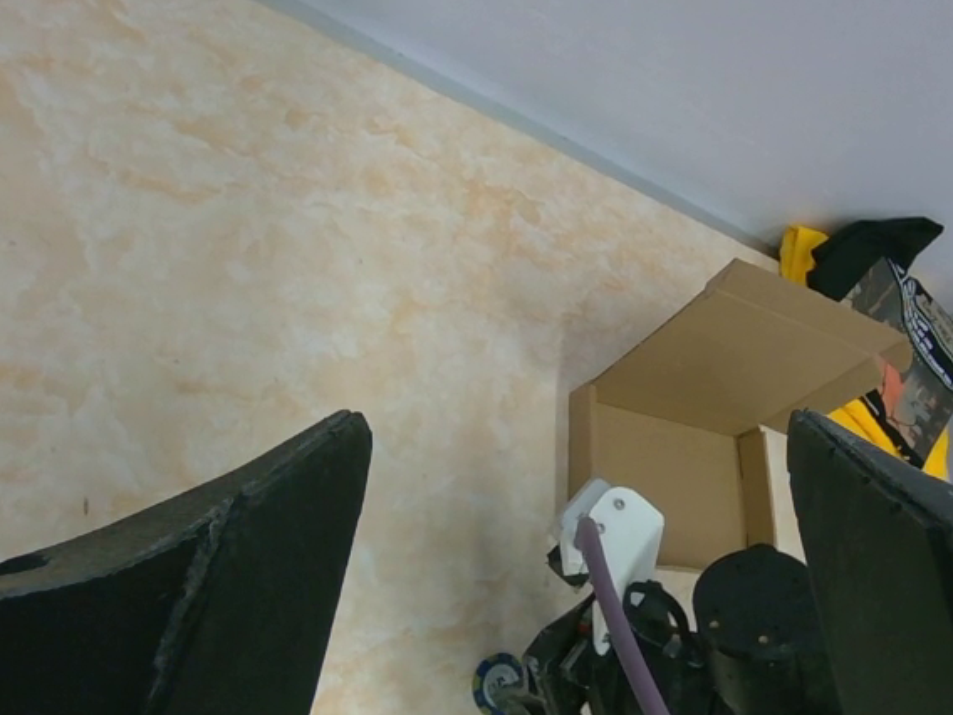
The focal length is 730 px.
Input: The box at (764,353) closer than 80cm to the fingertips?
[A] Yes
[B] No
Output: A
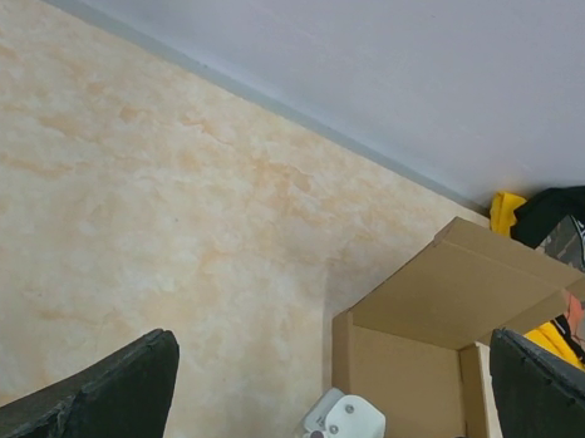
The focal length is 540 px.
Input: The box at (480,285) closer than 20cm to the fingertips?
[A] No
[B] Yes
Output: A
